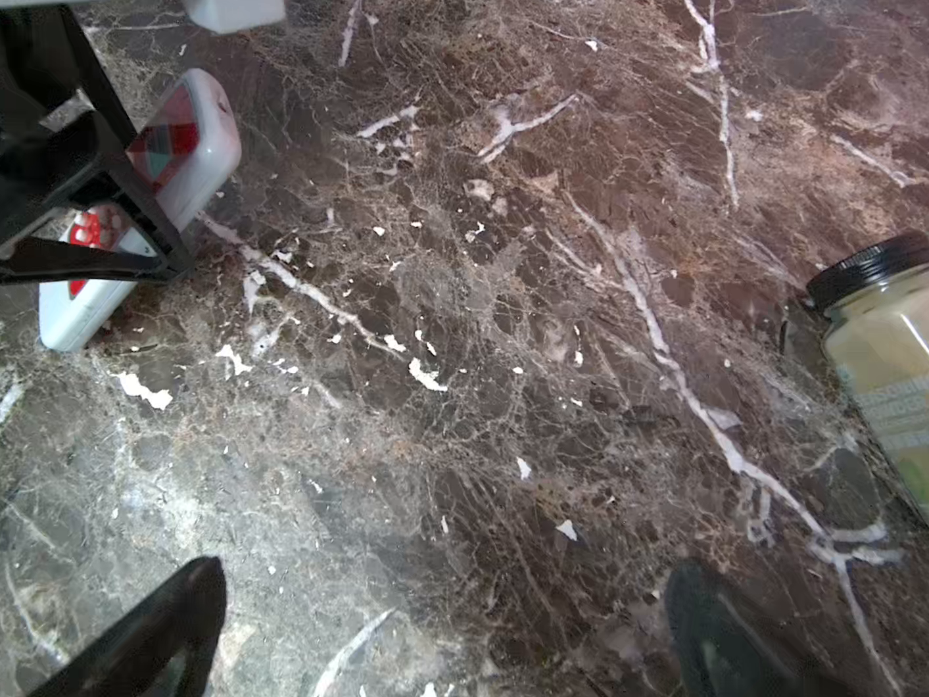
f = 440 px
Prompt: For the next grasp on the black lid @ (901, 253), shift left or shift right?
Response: My answer: right.

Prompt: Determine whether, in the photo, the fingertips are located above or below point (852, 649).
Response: In the photo, the fingertips are above point (852, 649).

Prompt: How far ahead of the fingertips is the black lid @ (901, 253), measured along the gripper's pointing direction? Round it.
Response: About 4 inches along the axis.

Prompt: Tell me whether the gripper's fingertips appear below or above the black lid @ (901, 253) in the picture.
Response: The gripper's fingertips appear below the black lid @ (901, 253) in the picture.

